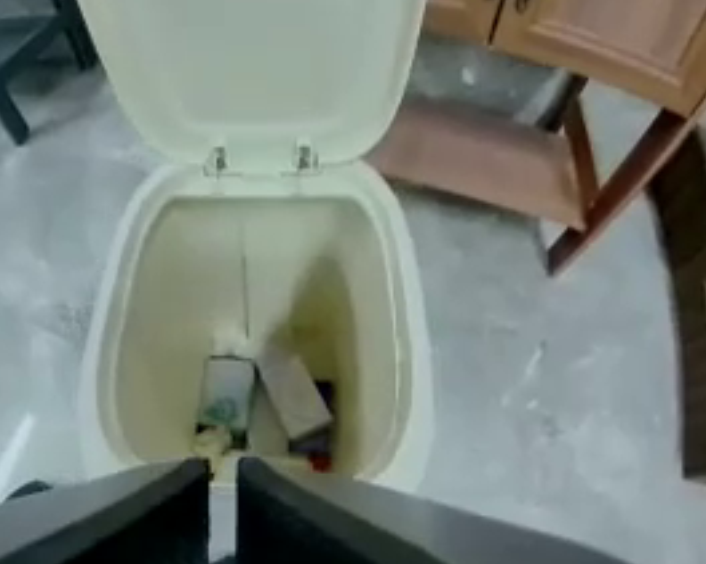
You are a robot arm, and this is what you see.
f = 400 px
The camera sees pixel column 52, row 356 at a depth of 56.6 cm.
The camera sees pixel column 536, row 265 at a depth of 80.5 cm.
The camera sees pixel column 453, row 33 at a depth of 44.2 cm.
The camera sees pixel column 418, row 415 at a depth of 23.4 cm.
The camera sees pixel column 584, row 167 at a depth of 73.1 cm.
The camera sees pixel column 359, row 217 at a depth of 30.8 cm.
